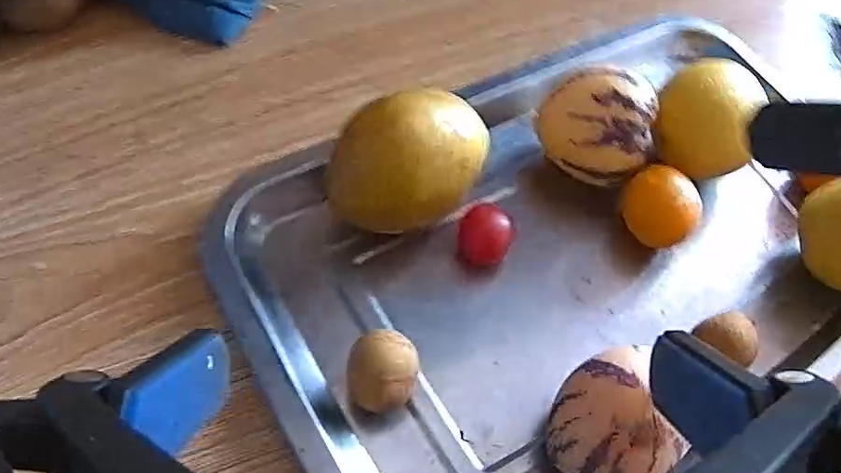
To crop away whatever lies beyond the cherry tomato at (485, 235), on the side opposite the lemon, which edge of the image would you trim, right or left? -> left
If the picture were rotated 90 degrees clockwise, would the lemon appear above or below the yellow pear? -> below
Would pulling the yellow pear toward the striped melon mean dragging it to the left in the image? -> no
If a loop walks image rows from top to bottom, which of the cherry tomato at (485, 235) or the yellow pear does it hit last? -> the cherry tomato
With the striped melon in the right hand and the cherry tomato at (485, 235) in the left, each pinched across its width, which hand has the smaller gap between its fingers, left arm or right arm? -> left arm
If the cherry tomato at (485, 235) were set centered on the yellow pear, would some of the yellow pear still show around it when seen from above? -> yes
